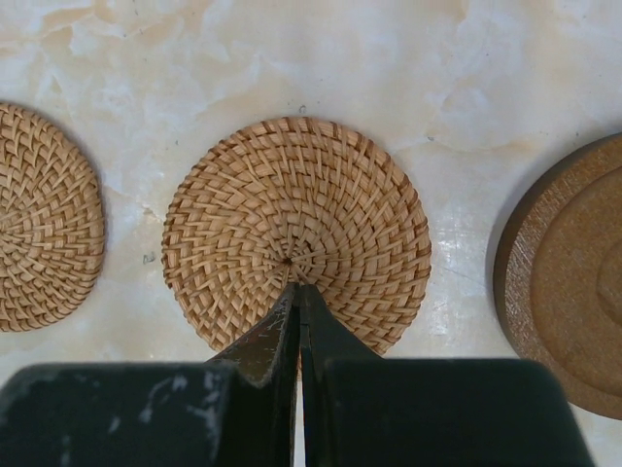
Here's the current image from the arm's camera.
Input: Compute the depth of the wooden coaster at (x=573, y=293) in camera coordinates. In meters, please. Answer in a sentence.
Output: The wooden coaster at (x=573, y=293) appears at a camera distance of 0.139 meters.
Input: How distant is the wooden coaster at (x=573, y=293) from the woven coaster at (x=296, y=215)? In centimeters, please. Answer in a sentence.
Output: A string stretched from the woven coaster at (x=296, y=215) to the wooden coaster at (x=573, y=293) would measure 10.7 centimeters.
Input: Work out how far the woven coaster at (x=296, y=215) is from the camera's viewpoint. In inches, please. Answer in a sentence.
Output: From the lens, the woven coaster at (x=296, y=215) is about 5.8 inches away.
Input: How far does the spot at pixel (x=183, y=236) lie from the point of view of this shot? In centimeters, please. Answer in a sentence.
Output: The estimated depth of the spot at pixel (x=183, y=236) from the camera is 15.2 centimeters.
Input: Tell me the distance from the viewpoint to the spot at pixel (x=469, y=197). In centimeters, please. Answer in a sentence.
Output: In camera coordinates, the spot at pixel (x=469, y=197) has a depth of 14.5 centimeters.
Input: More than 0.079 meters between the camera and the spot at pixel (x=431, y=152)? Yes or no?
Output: yes
